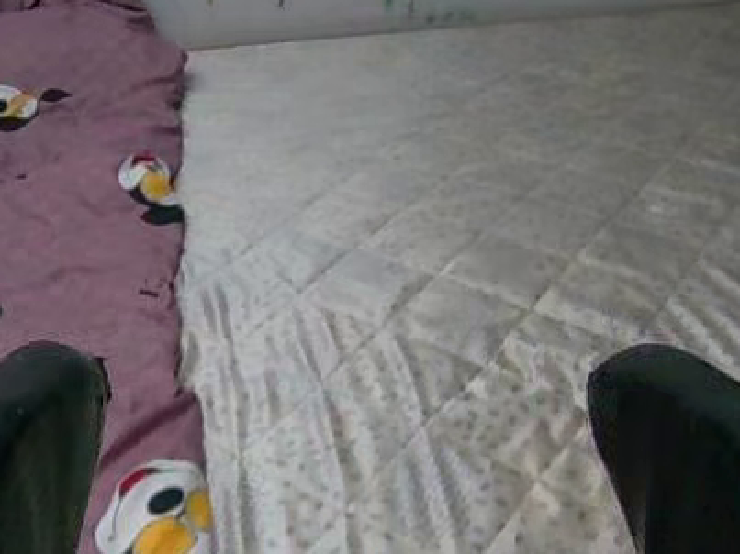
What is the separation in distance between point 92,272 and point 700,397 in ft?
2.257

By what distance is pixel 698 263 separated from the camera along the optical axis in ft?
2.482

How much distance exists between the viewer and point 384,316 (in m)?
0.684

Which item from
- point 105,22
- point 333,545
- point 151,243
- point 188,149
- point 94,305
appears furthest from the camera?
point 105,22

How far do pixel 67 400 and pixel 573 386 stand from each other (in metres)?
0.571

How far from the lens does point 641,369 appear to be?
0.315 ft

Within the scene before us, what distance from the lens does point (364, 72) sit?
1.172 m

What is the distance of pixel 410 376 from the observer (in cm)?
61.9

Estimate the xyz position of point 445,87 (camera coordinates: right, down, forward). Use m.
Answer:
(0.107, -0.275, 1.122)

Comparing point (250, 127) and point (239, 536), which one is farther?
point (250, 127)

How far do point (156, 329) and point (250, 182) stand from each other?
11.96 inches

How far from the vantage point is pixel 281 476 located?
1.745ft

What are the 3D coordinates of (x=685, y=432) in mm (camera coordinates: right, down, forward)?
(34, 17, 84)

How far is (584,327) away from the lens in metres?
0.675

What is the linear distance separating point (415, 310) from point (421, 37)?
74.4cm

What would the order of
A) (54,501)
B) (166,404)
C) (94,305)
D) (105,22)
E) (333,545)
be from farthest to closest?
(105,22) > (94,305) > (166,404) > (333,545) > (54,501)

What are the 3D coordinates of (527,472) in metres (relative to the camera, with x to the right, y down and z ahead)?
(0.112, 0.141, 0.541)

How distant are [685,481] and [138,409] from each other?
51.0 centimetres

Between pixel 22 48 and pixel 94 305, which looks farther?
pixel 22 48

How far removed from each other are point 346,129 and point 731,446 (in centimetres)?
95.5

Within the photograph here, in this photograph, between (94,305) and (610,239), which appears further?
(610,239)

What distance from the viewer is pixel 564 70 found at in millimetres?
1173

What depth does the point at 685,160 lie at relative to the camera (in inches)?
36.70
